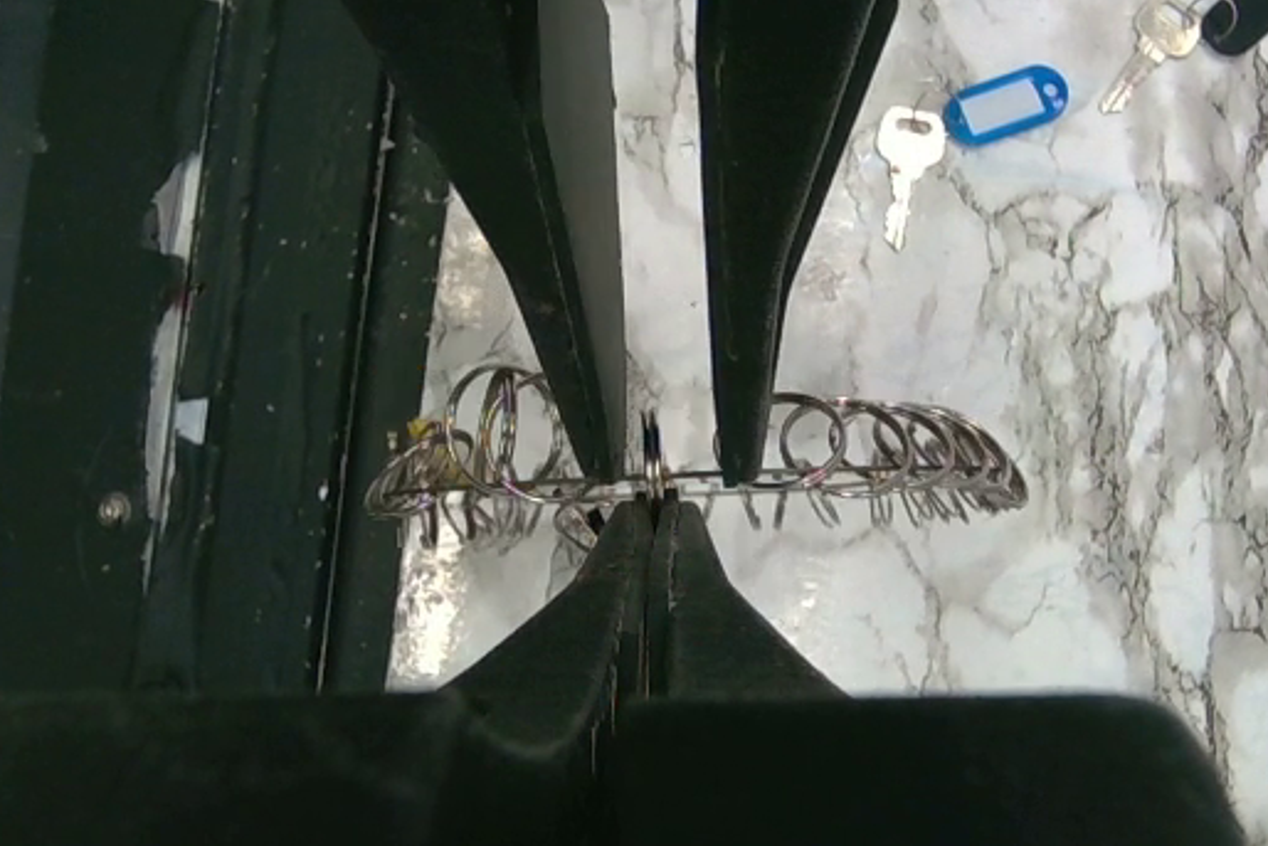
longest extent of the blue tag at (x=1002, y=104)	50 millimetres
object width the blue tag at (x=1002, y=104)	23 millimetres
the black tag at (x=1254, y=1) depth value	366 millimetres
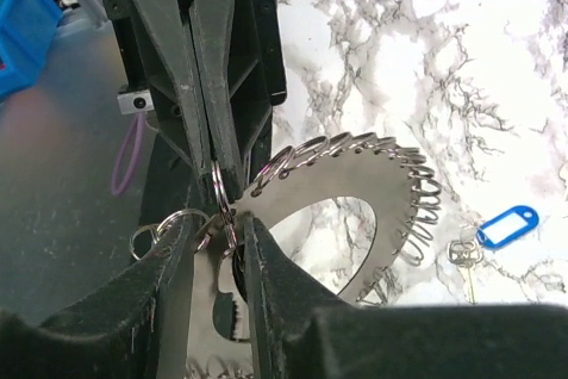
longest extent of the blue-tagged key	51 millimetres
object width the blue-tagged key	24 millimetres
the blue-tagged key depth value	364 millimetres
